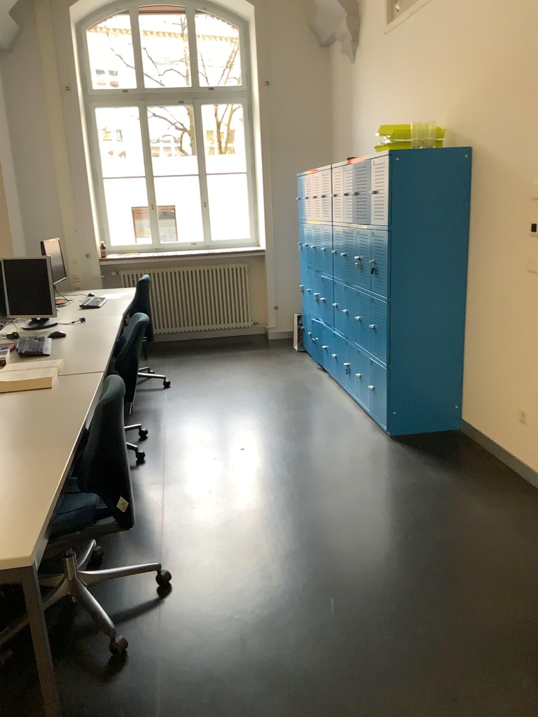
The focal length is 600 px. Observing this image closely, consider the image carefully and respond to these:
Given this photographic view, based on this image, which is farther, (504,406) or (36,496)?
(504,406)

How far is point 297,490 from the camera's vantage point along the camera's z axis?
315 centimetres

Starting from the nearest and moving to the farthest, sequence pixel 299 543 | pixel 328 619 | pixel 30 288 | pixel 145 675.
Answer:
pixel 145 675 < pixel 328 619 < pixel 299 543 < pixel 30 288

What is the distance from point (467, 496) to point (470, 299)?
4.04 feet

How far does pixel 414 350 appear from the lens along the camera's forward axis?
372 cm

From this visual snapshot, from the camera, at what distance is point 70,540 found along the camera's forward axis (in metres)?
2.41

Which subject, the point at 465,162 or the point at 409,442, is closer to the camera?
the point at 465,162

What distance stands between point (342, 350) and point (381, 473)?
1.38 meters

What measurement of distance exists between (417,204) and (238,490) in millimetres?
1938

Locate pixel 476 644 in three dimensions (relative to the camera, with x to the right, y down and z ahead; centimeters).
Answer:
(71, 99, 202)

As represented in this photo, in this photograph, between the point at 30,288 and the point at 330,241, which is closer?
the point at 30,288

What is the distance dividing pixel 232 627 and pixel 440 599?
783 mm

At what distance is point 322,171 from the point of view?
4773 millimetres

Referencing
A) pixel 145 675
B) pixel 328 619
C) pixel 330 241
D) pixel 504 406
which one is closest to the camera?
pixel 145 675

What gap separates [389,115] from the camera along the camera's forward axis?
4590mm

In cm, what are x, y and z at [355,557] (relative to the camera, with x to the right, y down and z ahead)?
(37, 88, 254)

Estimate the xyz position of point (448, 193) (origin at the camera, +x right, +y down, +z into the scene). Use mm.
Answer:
(1070, -933, 3533)

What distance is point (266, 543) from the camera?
267 centimetres

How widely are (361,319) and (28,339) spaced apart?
83.7 inches

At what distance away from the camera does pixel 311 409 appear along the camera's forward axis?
437 centimetres

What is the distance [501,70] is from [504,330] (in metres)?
1.33

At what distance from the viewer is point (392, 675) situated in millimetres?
1907

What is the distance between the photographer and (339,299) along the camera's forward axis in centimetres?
446
